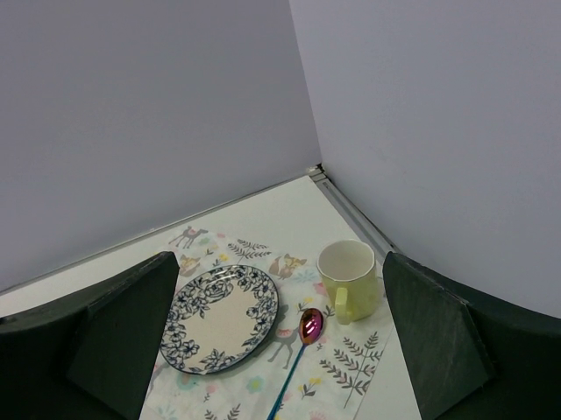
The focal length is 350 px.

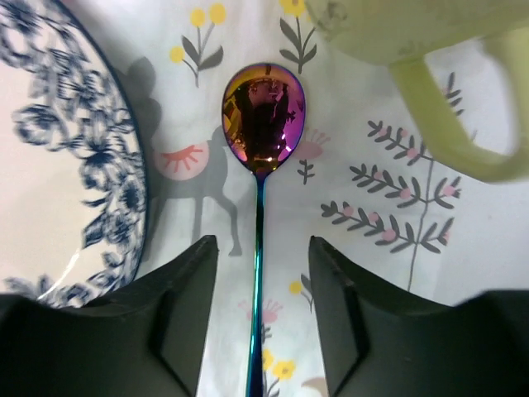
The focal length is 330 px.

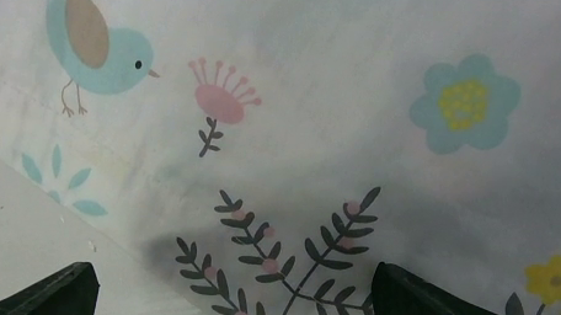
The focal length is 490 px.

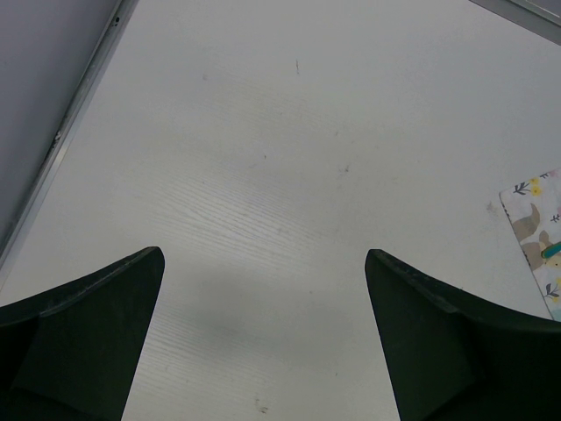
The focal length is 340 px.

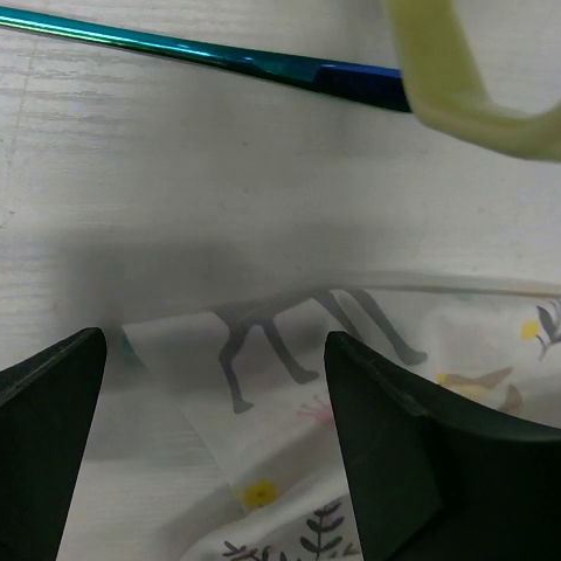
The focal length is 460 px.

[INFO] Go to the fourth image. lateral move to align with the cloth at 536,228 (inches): right by 13.0
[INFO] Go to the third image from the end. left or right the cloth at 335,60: right
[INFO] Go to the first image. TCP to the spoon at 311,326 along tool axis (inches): 5.0
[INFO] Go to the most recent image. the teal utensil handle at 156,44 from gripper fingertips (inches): 3.5
